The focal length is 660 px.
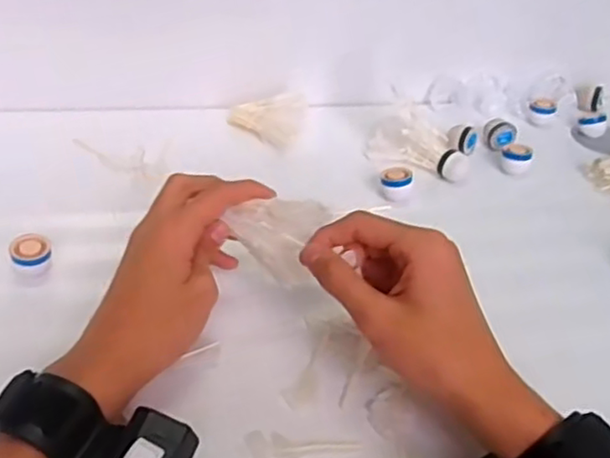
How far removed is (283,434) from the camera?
0.375m

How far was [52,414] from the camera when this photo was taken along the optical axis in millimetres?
307

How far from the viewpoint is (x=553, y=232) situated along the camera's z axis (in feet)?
1.865

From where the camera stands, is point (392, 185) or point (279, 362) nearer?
point (279, 362)

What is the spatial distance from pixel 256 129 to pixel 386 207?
0.147m

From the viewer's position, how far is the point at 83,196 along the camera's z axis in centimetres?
52.3

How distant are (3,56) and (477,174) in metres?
0.529

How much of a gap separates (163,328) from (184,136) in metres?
0.283

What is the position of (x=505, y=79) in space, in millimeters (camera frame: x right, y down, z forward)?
(212, -158, 705)

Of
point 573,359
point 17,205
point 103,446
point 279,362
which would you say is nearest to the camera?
point 103,446

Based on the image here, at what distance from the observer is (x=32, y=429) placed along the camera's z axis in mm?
301

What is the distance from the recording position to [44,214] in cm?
50.6

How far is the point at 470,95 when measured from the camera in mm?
697

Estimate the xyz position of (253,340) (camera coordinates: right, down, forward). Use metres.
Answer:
(-0.034, 0.072, 0.424)

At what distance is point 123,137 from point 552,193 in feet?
1.265

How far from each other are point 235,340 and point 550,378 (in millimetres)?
316

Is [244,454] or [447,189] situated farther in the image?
[447,189]

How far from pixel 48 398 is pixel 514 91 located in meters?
0.562

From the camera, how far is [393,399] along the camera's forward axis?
1.314 ft

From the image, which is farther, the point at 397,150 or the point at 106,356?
the point at 397,150

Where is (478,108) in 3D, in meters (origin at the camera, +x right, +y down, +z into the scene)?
(0.180, -0.125, 0.688)

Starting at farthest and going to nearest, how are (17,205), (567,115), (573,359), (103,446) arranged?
(567,115) → (573,359) → (17,205) → (103,446)

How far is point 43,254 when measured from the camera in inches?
17.26
